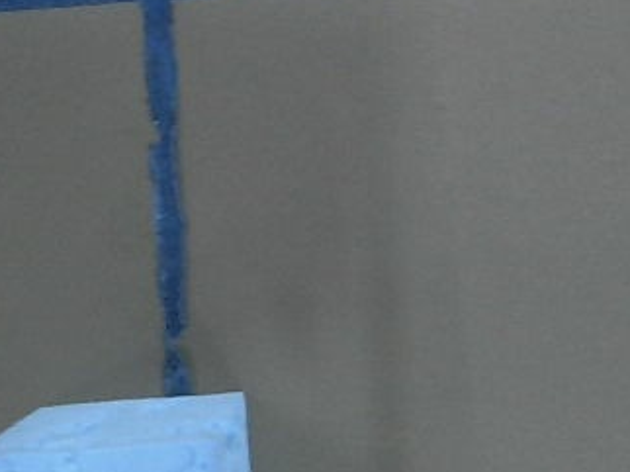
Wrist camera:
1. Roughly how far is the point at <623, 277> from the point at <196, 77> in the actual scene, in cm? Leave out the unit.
13.6
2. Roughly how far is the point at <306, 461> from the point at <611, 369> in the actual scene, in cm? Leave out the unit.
9.2
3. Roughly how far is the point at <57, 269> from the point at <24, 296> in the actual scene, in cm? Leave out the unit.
1.3
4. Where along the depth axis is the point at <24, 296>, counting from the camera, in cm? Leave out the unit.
26.7
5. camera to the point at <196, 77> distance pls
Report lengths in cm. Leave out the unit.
26.5
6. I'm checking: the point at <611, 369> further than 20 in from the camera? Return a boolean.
false
